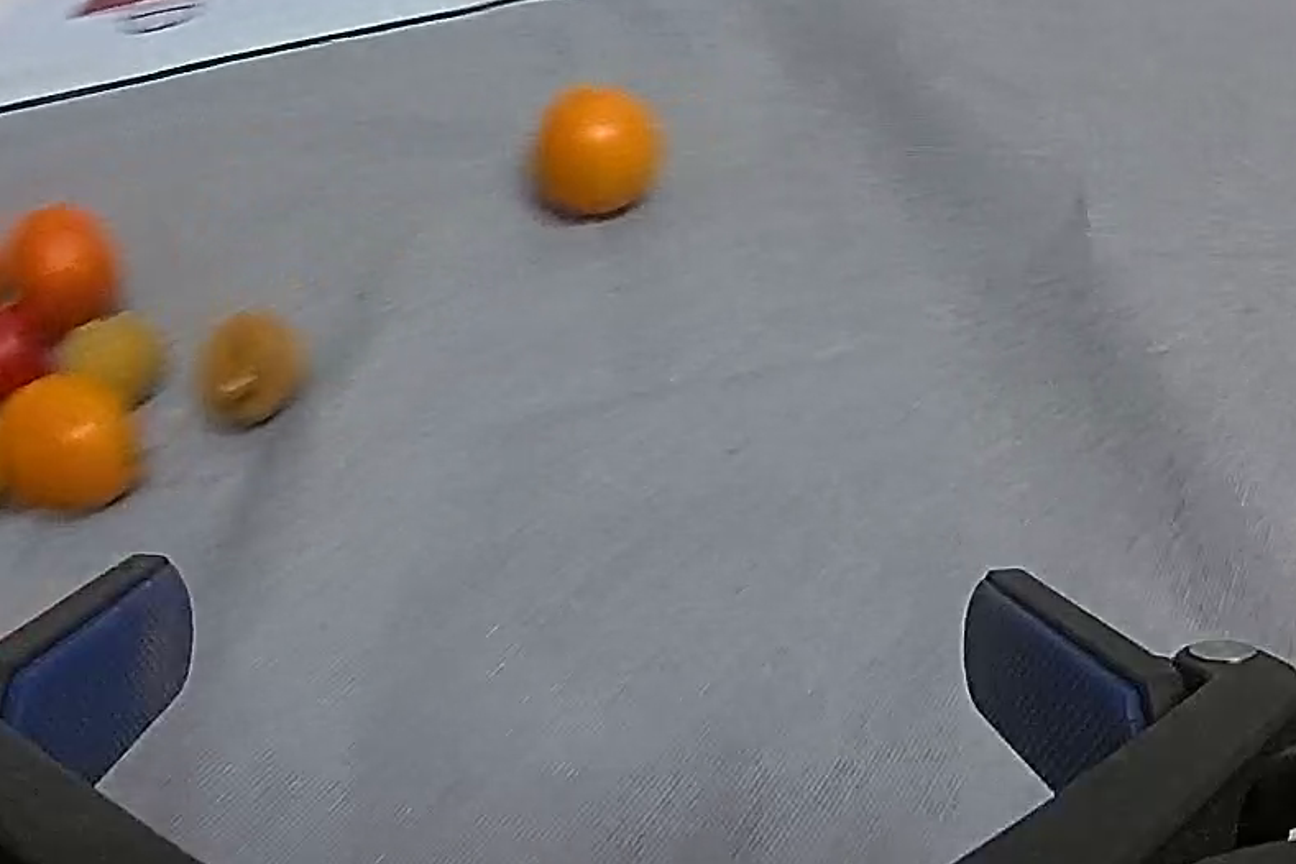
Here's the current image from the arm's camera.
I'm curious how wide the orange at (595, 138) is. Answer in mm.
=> 39 millimeters
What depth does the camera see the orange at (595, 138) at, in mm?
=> 365 millimeters
